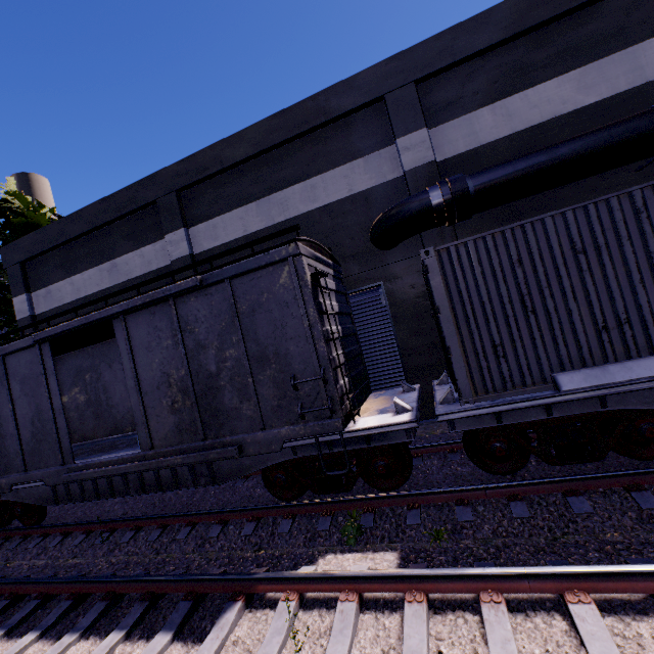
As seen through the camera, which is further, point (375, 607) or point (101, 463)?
point (101, 463)

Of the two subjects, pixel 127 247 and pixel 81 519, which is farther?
pixel 127 247

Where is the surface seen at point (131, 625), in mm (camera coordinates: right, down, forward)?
(-2564, 3917, 4285)

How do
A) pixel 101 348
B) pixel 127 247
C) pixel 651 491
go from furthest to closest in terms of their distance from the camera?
pixel 127 247, pixel 101 348, pixel 651 491

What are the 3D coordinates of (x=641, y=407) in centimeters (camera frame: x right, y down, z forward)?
(445, 114, 463)

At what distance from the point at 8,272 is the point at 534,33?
22.1m

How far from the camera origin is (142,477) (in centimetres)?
711

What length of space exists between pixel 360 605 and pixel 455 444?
436cm

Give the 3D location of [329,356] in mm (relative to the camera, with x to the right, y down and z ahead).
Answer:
(45, 515, 5785)

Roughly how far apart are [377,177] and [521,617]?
10.4 metres

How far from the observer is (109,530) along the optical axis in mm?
7426

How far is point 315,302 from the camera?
577 cm

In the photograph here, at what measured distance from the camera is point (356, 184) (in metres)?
10.6

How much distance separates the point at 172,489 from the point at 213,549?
65.3 inches

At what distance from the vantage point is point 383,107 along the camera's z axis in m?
10.2

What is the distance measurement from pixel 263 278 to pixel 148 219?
982 centimetres

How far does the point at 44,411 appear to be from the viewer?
305 inches

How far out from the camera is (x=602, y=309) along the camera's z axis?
15.8 ft

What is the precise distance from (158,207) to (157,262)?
2061 mm

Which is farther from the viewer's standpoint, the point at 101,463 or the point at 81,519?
the point at 81,519

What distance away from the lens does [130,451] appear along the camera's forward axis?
7.27m

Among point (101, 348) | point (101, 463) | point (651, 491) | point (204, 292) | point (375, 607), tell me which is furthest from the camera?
point (101, 348)

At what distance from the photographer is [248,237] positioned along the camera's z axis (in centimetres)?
1176
